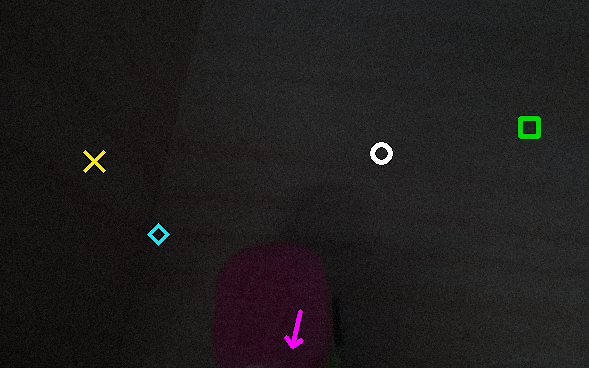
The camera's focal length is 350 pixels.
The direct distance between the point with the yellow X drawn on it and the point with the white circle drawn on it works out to 0.083m.
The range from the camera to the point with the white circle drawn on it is 0.123m.
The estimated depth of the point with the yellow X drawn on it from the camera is 0.107m.
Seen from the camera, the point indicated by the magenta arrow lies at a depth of 0.073m.
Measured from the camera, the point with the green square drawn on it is 0.118m away.
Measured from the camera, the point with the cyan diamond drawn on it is 0.124m away.
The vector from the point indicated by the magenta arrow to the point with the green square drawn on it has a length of 0.110m.
